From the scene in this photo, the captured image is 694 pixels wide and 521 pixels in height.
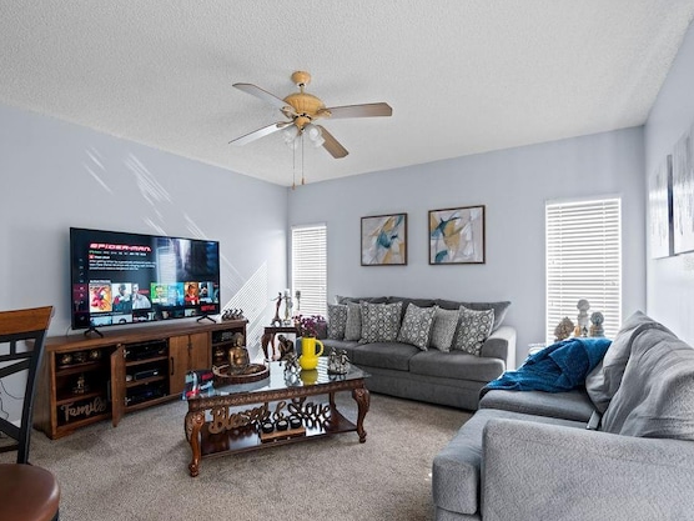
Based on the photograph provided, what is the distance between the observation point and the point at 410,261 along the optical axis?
4.85 metres

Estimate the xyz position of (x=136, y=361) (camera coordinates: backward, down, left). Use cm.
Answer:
(-356, 92, 190)

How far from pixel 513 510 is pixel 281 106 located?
2558 millimetres

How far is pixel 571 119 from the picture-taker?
343 centimetres

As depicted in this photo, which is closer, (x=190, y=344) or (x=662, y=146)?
(x=662, y=146)

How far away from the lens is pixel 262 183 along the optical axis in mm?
5581

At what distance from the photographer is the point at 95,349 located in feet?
11.0

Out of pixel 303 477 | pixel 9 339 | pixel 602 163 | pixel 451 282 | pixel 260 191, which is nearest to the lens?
pixel 9 339

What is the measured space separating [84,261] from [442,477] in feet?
11.2

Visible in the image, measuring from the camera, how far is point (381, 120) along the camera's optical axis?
347 centimetres

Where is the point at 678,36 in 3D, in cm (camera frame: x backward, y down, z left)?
(-221, -130, -193)

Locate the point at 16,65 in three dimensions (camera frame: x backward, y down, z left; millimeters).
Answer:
(-2634, -1286, 2179)

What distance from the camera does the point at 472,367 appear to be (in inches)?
133

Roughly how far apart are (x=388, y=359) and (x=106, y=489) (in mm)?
2389

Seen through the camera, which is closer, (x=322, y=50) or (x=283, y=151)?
(x=322, y=50)

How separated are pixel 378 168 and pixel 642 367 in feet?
12.5

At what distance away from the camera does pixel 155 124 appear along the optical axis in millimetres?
3591

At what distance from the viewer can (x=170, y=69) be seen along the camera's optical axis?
2651 mm

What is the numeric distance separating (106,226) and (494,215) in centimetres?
403

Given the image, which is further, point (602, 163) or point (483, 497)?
point (602, 163)

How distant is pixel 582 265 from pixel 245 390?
3393 mm

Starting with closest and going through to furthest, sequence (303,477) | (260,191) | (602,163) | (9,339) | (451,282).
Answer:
(9,339) → (303,477) → (602,163) → (451,282) → (260,191)

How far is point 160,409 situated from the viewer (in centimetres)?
368
